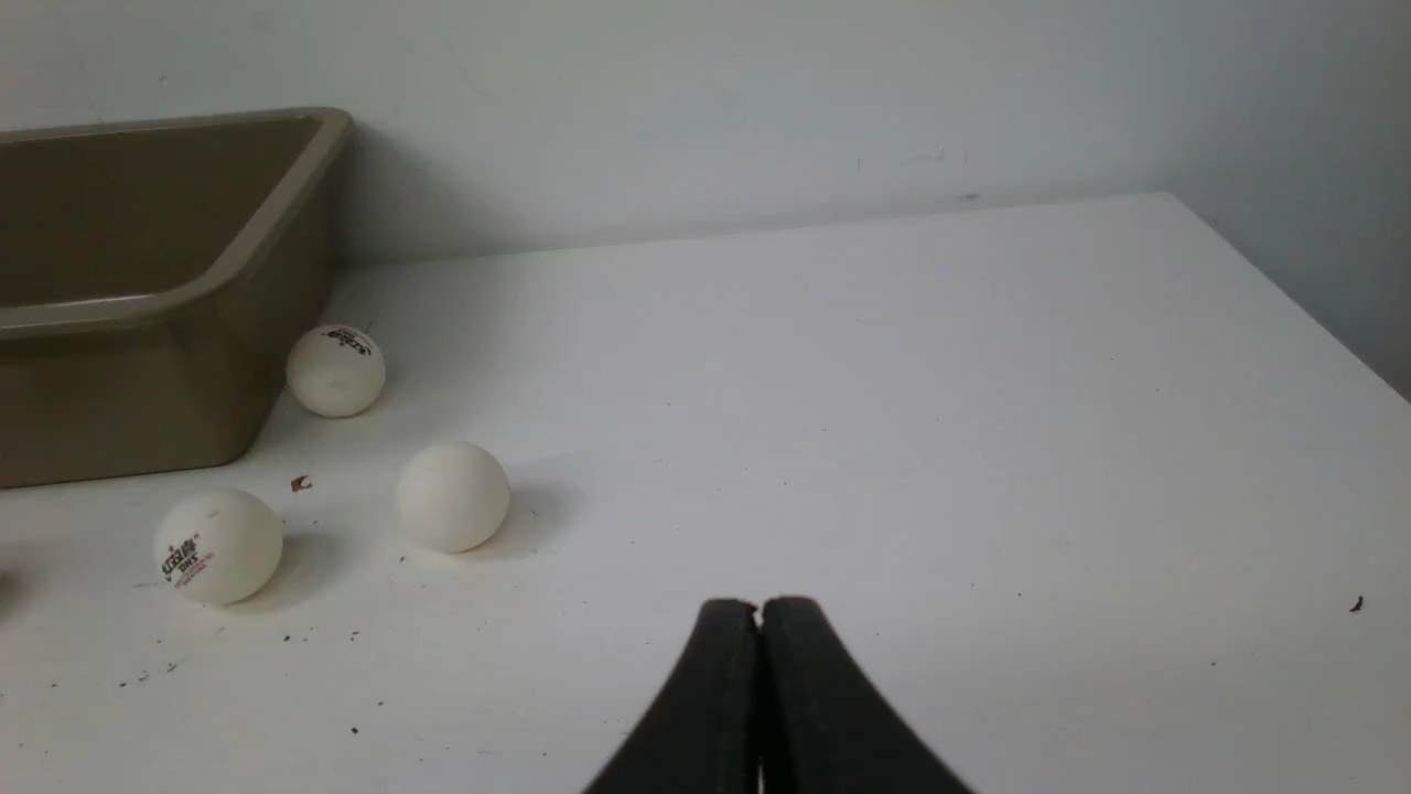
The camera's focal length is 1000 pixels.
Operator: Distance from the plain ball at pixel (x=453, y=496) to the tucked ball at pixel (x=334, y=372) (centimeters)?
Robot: Roughly 11.1 centimeters.
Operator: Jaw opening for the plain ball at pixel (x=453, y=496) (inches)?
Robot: Roughly 1.5 inches.
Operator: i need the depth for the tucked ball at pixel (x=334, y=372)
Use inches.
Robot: Roughly 16.4 inches.
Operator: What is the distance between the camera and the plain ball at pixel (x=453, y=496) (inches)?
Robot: Roughly 13.5 inches.
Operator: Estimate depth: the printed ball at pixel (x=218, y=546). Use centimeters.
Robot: Roughly 32.8 centimeters.
